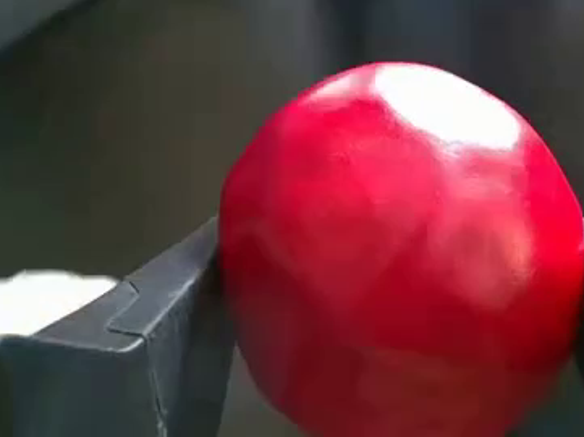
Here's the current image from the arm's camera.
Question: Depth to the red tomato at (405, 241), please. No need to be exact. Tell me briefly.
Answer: 7cm, roughly.

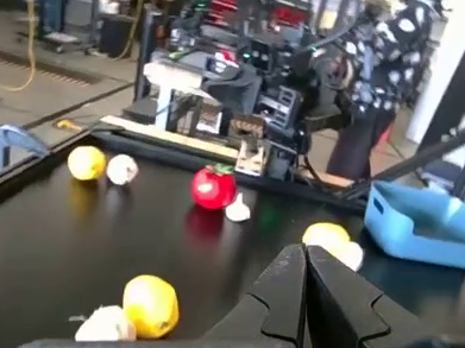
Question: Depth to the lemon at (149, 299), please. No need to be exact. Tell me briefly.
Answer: 34cm, roughly.

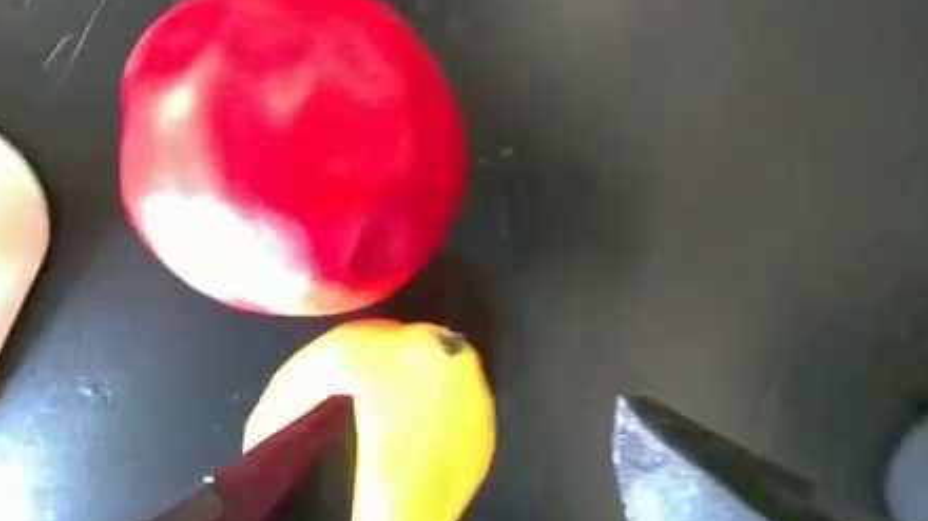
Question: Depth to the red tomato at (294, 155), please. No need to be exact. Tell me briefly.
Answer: 11cm, roughly.

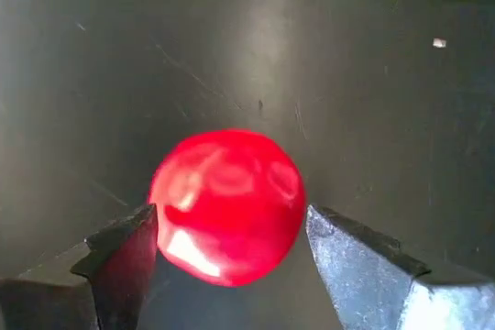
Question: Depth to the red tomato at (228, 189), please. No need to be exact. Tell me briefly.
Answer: 11cm, roughly.

